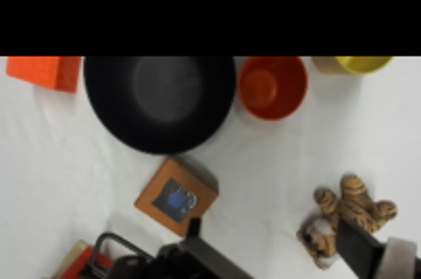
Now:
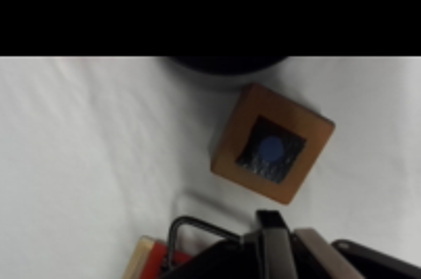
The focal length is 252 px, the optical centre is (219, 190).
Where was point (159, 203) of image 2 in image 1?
[97, 218]
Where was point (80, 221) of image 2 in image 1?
[33, 221]
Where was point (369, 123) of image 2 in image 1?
[250, 194]
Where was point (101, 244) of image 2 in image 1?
[45, 241]
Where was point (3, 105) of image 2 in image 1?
out of view
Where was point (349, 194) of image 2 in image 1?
[232, 238]
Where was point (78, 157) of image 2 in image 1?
[43, 175]
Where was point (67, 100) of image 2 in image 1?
[45, 136]
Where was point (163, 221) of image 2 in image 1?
[97, 232]
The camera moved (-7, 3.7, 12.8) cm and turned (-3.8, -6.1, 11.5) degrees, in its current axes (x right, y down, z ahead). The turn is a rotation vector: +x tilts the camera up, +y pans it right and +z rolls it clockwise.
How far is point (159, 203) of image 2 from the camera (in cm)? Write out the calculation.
Match in image 1: (97, 218)
Lens distortion: small
Corrected for the turn = (97, 218) rotated by (3.8, 6.1, -11.5) degrees = (135, 220)
Disparity in x = 135 - 159 = -24 px
Pixels from centre = 135 - 219 = -84 px
Depth = (focal length * move right - pixels from centre * move ahead) / disparity = (252 * (-7) - (-84) * 12.8) / (-24) = (-1764 - (-1075.2)) / (-24) = -688.8 / (-24) = 28.7 cm
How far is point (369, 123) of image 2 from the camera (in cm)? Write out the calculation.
Match in image 1: (250, 194)
Lens distortion: small
Corrected for the turn = (250, 194) rotated by (3.8, 6.1, -11.5) degrees = (276, 168)
Disparity in x = 276 - 369 = -93 px
Pixels from centre = 276 - 219 = 57 px
Depth = (focal length * move right - pixels from centre * move ahead) / disparity = (252 * (-7) - 57 * 12.8) / (-93) = (-1764 - 729.6) / (-93) = -2493.6 / (-93) = 26.8 cm
